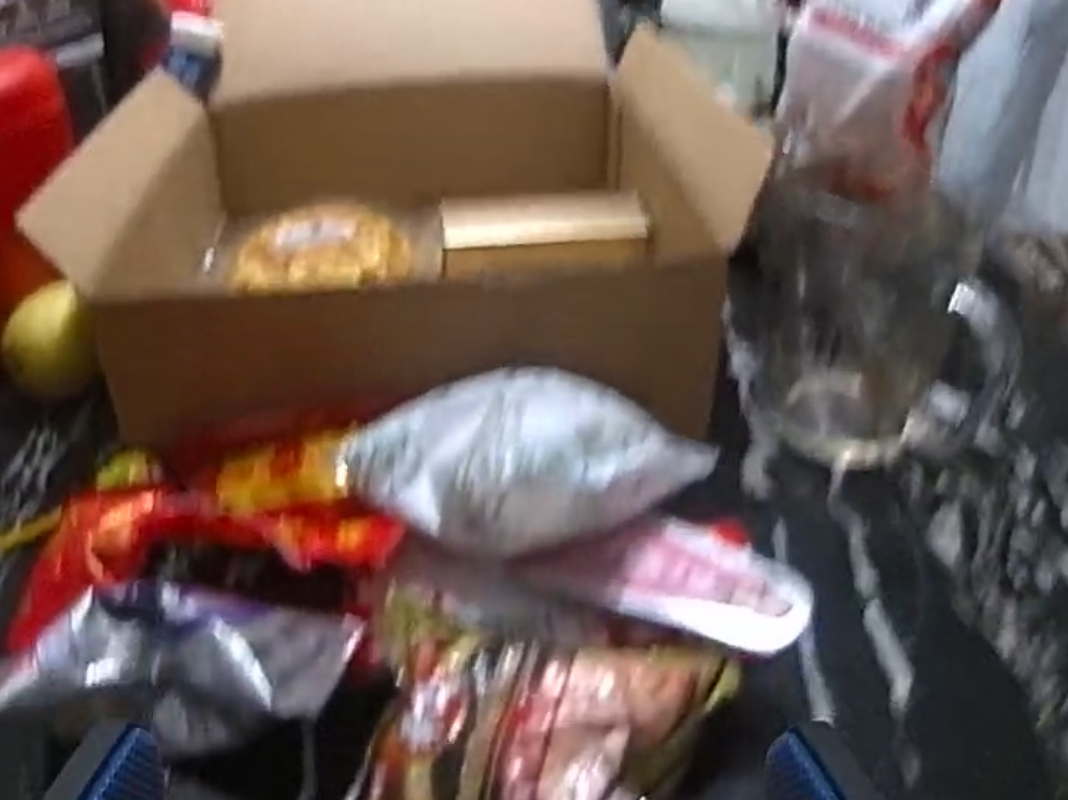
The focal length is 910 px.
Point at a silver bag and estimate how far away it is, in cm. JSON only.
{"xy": [521, 462], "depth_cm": 25.2}
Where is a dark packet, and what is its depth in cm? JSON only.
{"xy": [543, 756], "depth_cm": 21.5}
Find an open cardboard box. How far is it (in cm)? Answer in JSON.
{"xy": [411, 344], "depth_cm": 31.2}
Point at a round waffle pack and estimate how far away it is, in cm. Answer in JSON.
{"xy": [315, 249], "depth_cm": 43.9}
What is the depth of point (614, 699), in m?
0.224
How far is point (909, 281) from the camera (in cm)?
27.9
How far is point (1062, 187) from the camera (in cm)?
176.9
